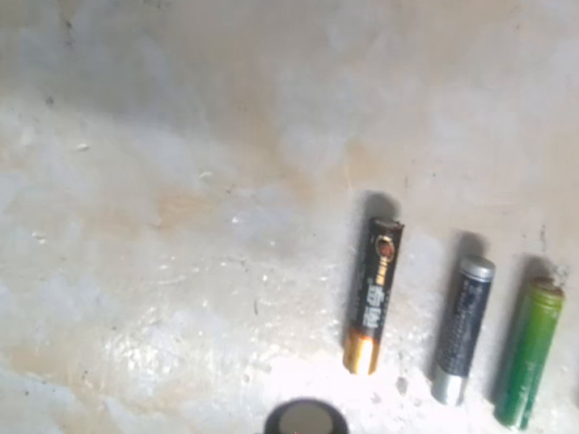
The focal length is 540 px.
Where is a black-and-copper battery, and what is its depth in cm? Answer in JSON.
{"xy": [384, 233], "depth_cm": 15.1}
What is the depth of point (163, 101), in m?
0.151
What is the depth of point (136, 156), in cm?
15.3
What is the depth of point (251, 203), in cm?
15.7
